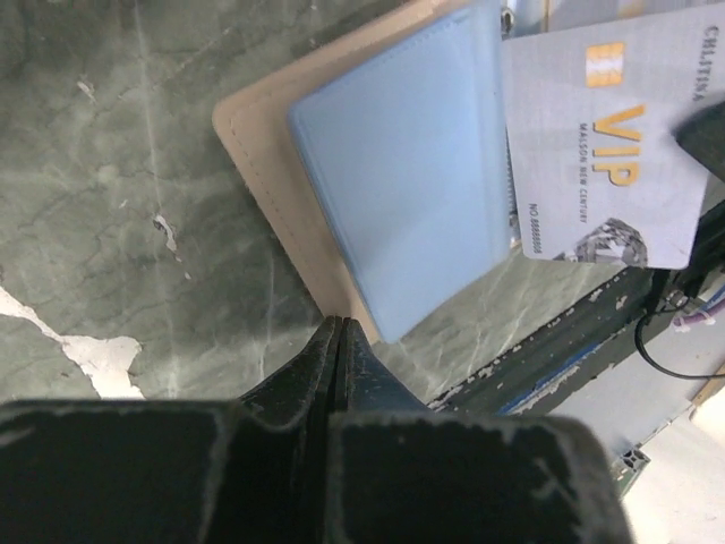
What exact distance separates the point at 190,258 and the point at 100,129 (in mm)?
37

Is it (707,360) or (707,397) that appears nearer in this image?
(707,360)

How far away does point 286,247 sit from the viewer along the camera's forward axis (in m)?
0.120

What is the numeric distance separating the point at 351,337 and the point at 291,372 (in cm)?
2.9

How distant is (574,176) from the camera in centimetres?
14.0

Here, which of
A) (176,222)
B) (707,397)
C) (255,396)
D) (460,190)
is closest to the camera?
(255,396)

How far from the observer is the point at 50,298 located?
102 mm

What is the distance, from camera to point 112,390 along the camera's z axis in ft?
0.413

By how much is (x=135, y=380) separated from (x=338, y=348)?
0.061 metres

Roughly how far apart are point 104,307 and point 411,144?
0.290 feet

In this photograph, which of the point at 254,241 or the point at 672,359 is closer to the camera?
the point at 254,241

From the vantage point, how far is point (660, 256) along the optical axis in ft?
0.489

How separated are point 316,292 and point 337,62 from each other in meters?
0.065

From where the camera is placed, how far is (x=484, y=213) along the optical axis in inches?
5.76

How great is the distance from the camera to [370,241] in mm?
125

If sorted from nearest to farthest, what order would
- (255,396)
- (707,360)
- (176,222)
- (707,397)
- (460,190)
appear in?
1. (255,396)
2. (176,222)
3. (460,190)
4. (707,360)
5. (707,397)

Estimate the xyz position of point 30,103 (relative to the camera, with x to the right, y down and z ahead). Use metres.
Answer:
(-0.061, -0.031, 0.081)

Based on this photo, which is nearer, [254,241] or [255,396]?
[255,396]

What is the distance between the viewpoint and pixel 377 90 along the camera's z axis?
0.335 ft

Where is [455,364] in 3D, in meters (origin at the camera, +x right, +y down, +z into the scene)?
(0.047, 0.044, 0.220)

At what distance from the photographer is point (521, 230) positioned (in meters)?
0.167

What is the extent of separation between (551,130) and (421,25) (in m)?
0.054

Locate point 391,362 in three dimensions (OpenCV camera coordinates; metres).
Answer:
(0.013, 0.037, 0.190)
